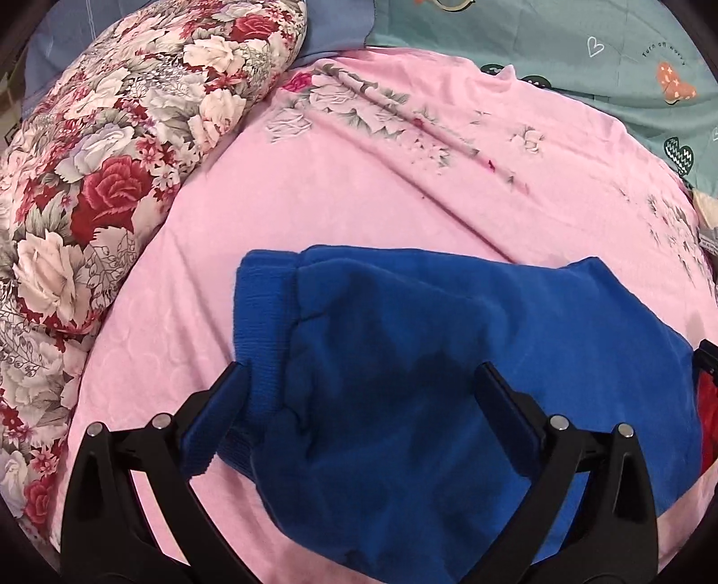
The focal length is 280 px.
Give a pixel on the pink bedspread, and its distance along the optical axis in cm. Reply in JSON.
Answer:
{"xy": [359, 180], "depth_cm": 21.8}

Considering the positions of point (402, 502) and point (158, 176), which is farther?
point (158, 176)

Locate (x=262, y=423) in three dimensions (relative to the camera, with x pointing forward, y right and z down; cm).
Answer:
(9.8, -4.0, 5.6)

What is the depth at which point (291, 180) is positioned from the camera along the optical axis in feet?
0.714

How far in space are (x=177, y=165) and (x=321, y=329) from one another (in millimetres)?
207

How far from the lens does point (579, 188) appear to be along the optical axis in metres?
0.227

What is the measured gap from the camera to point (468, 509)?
0.274 feet

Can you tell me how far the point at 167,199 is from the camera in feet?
0.638

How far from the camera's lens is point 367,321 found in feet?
0.381

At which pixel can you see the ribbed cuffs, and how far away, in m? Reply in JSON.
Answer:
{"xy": [260, 324], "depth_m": 0.113}

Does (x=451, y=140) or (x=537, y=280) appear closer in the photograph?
(x=537, y=280)

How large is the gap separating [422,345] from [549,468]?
75 mm

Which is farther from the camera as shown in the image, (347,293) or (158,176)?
(158,176)

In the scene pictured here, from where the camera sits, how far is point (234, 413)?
9.1cm

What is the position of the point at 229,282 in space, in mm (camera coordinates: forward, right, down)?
(172, -87, -2)

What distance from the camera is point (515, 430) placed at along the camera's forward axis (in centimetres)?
7.0

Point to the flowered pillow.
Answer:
[112,157]

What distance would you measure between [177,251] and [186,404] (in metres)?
0.142

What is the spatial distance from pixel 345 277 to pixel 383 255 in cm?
2.7

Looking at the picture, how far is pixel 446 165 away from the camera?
9.01 inches
